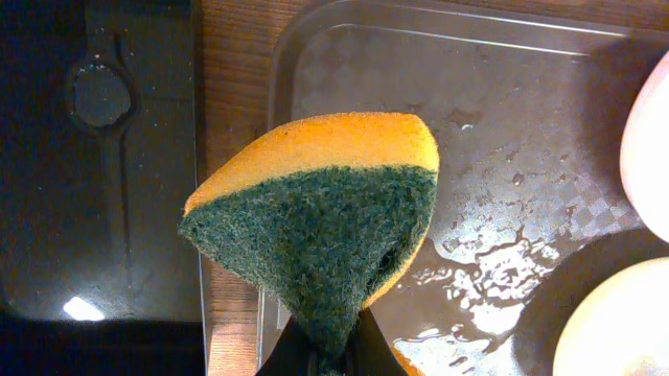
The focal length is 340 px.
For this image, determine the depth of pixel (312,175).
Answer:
Roughly 6.3 centimetres from the viewpoint.
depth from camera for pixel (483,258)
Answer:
About 25.4 centimetres.
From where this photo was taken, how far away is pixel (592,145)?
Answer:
The camera is 23.5 centimetres from pixel (592,145).
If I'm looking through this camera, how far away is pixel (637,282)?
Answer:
I'd say 26.8 centimetres.
